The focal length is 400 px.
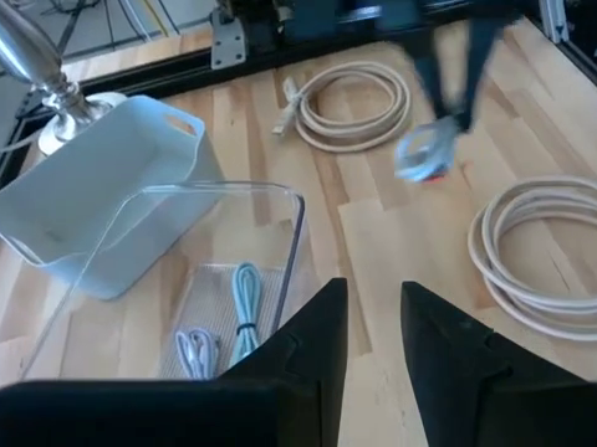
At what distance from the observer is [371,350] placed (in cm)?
31.8

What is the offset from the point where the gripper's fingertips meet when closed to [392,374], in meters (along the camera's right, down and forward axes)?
(0.052, 0.096, 0.195)

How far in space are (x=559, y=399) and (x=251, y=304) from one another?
13.10 inches

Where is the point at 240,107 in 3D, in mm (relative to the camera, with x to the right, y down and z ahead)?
(-76, -155, 549)

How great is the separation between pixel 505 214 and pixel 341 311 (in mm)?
321

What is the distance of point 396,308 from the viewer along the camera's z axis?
33.3cm

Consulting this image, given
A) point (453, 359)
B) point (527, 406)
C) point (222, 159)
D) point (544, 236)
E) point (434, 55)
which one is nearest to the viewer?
point (527, 406)

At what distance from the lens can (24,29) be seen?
0.451m

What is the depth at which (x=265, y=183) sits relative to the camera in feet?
1.495

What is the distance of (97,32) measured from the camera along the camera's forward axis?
115.65 inches

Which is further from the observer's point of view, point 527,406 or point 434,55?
point 434,55

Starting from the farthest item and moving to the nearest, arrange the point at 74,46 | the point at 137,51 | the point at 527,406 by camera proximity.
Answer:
the point at 74,46 > the point at 137,51 > the point at 527,406

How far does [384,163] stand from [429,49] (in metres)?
0.209

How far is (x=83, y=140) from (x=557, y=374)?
0.503 metres

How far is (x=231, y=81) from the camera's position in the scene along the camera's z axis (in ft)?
1.946

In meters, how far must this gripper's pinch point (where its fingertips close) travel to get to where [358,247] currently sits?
0.271

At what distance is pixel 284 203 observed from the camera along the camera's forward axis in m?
0.432

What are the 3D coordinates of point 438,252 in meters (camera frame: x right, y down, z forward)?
(0.126, 0.026, 0.353)

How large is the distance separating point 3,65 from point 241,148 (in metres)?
0.264

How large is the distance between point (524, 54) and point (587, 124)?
14.6 cm

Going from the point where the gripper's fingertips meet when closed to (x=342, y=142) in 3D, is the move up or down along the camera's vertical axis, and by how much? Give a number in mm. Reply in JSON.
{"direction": "up", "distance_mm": 115}

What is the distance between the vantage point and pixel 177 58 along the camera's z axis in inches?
25.18

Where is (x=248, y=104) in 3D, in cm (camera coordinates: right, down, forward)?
(-6.6, -15.9, 55.0)

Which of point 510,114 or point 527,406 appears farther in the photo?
point 510,114

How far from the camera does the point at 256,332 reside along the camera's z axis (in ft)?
1.129

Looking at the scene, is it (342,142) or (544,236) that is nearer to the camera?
(544,236)

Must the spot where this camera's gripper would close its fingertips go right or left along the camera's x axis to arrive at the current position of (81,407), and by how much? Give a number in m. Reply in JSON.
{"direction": "left", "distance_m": 0.041}
